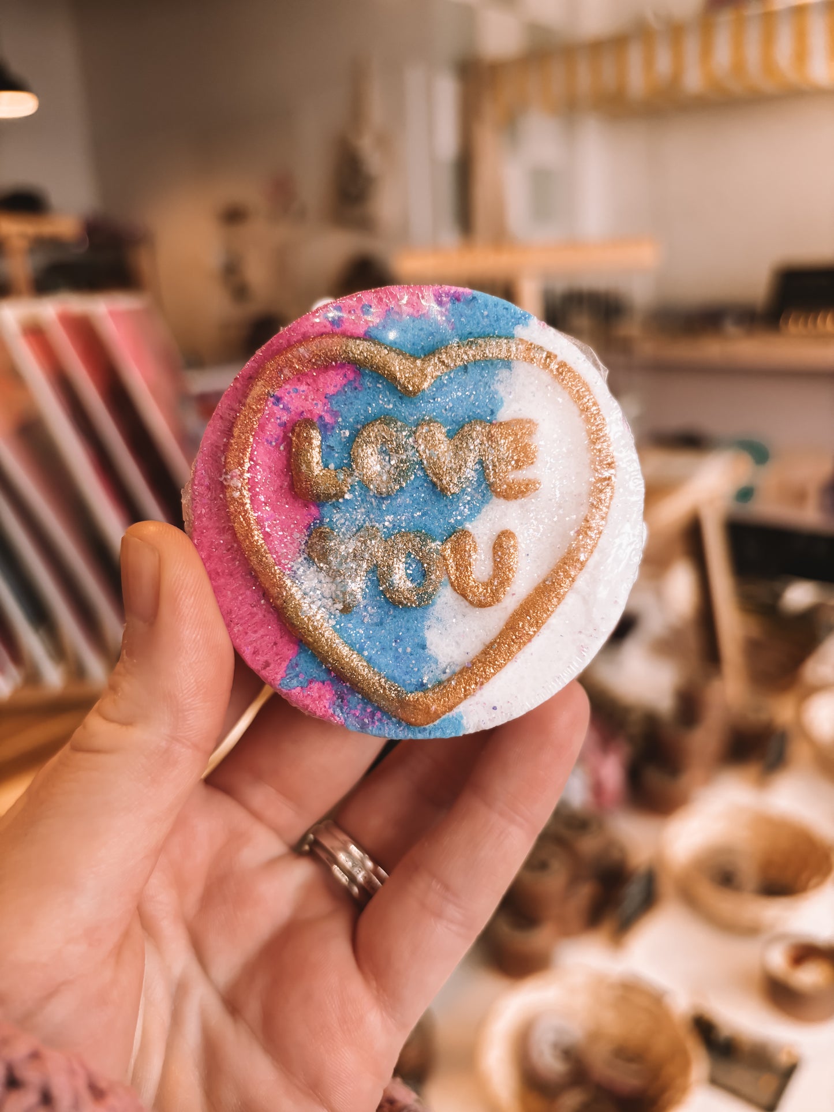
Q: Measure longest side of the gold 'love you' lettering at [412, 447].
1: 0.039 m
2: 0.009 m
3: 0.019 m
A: 1
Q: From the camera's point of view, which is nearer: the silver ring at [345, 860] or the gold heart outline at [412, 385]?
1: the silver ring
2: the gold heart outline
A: 2
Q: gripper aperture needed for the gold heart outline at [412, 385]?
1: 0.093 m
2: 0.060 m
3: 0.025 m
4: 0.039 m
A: 2
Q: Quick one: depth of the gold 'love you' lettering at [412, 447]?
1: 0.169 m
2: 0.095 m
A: 1
